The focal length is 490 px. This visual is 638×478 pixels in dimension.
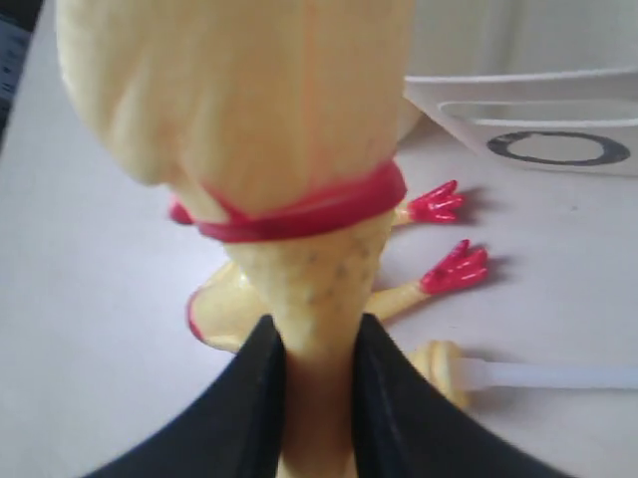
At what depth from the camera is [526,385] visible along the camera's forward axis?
0.904 ft

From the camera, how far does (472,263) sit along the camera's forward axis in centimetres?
29.4

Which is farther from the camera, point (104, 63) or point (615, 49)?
point (615, 49)

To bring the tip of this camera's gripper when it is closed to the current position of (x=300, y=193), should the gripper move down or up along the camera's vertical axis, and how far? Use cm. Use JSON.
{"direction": "up", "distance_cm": 3.6}

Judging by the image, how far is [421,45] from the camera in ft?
0.92

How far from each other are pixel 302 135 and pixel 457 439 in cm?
4.9

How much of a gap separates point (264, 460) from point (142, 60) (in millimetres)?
62

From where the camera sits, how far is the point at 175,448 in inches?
2.59

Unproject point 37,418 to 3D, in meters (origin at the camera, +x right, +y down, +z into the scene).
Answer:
(-0.324, 0.232, 0.573)

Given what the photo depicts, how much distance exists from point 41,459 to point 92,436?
0.332 ft

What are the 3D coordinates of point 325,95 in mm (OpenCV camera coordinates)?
(1, -19, 76)

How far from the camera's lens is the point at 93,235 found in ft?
1.93

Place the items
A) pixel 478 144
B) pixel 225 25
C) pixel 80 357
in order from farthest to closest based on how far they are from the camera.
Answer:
pixel 80 357 → pixel 478 144 → pixel 225 25

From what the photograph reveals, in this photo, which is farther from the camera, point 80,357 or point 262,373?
point 80,357

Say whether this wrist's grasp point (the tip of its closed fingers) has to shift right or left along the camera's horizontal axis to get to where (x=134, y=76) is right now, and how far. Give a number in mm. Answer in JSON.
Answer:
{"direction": "left", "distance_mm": 26}

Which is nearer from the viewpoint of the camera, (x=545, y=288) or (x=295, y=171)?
(x=295, y=171)

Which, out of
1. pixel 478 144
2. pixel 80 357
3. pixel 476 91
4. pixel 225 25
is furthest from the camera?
pixel 80 357

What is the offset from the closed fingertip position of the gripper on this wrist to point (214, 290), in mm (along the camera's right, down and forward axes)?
(-74, 20, 235)

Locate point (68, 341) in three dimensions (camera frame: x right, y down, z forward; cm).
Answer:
(-28.7, 14.2, 57.2)

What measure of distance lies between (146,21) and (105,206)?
22.31 inches

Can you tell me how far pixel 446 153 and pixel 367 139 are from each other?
10.53 inches

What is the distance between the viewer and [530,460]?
0.06 meters

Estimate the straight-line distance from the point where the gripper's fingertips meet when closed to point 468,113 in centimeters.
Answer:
14.5

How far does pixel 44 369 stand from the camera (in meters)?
0.59

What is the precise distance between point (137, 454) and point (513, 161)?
0.889 ft

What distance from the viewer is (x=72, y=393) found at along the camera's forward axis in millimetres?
542

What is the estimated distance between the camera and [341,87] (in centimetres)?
7.7
